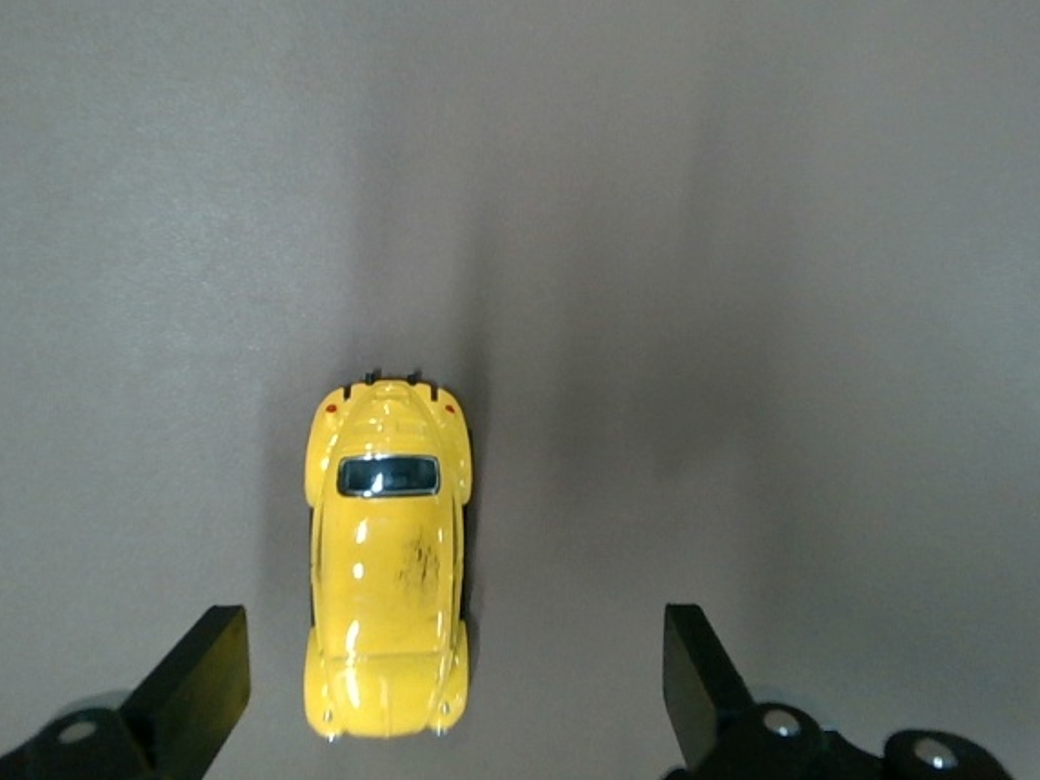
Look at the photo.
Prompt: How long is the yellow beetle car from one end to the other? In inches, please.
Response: approximately 3.7 inches

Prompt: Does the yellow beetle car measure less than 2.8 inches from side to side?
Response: yes

